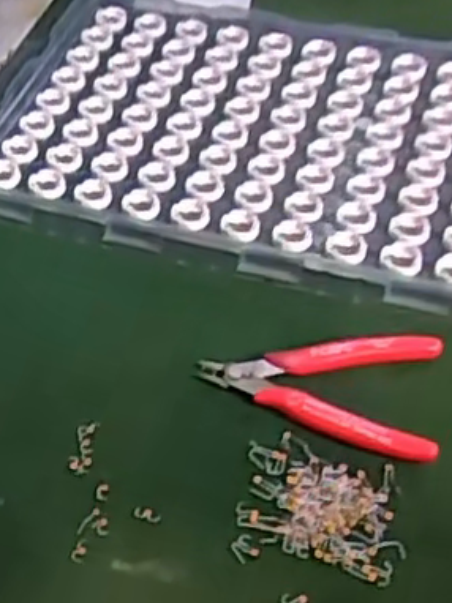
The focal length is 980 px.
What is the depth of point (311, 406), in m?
0.504
